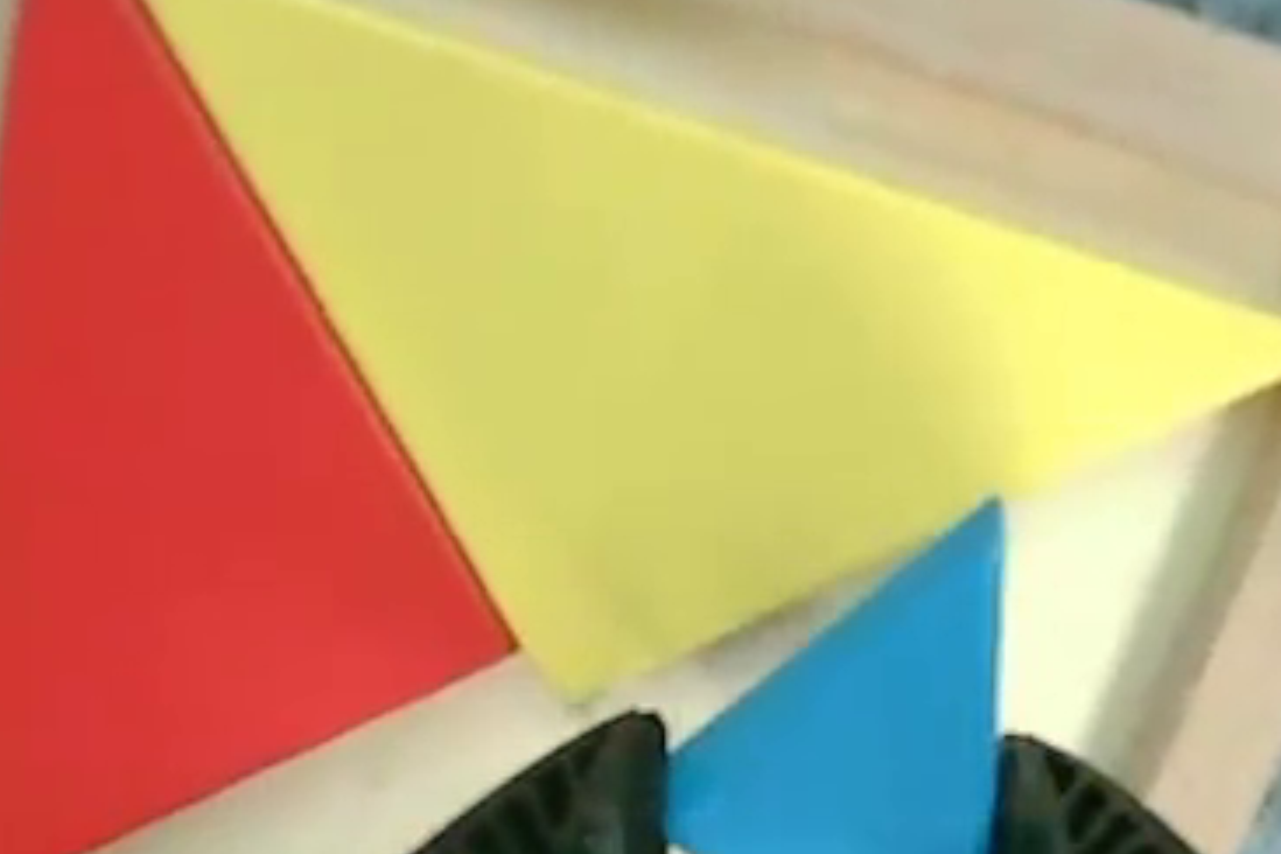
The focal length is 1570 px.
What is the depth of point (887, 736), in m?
0.115
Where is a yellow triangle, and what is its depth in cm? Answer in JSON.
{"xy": [691, 372], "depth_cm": 12.2}
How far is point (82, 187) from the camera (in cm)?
12.1
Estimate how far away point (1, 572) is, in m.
0.131
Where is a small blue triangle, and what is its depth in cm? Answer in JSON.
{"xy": [838, 792], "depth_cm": 11.5}
